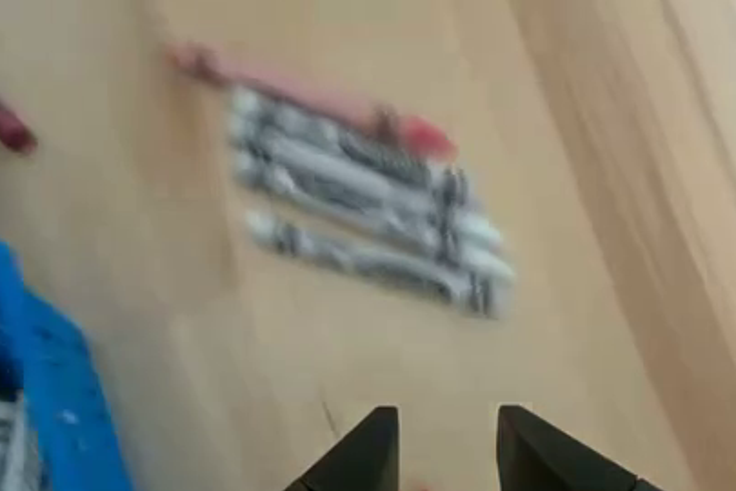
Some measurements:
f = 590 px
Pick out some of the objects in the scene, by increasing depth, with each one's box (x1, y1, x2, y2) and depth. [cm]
white crayon: [247, 211, 507, 316]; 17.6 cm
white crayon: [236, 149, 514, 282]; 18.0 cm
white crayon: [229, 118, 502, 249]; 18.0 cm
red crayon: [169, 42, 456, 158]; 18.5 cm

